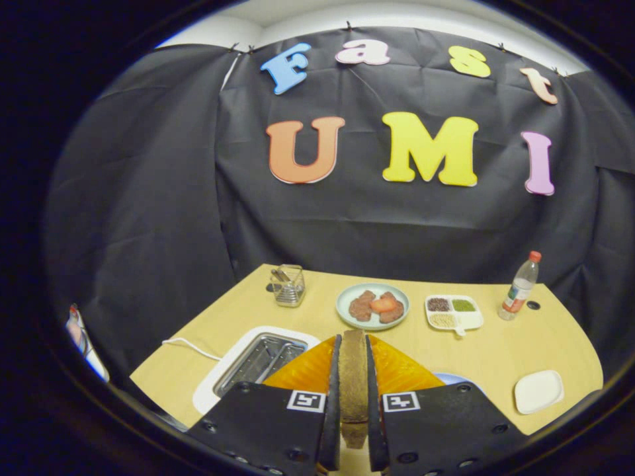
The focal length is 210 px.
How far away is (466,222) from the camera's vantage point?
64.2 centimetres

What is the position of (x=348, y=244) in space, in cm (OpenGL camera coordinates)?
(12.0, -2.8, -82.9)

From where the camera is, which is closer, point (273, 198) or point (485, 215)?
point (485, 215)

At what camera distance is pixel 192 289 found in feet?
2.592

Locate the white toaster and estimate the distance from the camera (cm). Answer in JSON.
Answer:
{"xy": [254, 360], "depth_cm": 24.6}

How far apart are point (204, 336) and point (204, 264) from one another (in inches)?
19.48

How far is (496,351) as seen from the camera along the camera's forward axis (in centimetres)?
28.3

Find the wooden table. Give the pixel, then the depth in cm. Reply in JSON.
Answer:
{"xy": [501, 347], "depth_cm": 28.6}

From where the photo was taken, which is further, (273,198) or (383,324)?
(273,198)

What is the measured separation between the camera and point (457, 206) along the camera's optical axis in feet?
2.113

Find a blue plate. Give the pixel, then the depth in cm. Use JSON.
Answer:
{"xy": [455, 379], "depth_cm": 23.1}

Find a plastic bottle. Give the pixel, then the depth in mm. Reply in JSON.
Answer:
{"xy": [520, 286], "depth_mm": 333}

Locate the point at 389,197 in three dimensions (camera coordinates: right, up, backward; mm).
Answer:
(258, 172, -730)

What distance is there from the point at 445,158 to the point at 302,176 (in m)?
0.548

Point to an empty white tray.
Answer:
[538,391]

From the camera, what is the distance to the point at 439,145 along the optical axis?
604 mm

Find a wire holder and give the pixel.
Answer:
(288,285)

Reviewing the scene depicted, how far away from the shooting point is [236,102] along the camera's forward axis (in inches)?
29.44

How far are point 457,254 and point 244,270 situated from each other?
0.966m

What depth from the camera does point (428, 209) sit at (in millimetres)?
690

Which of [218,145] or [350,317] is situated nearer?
[350,317]

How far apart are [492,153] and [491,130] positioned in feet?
0.382

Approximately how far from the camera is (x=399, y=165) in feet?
2.251
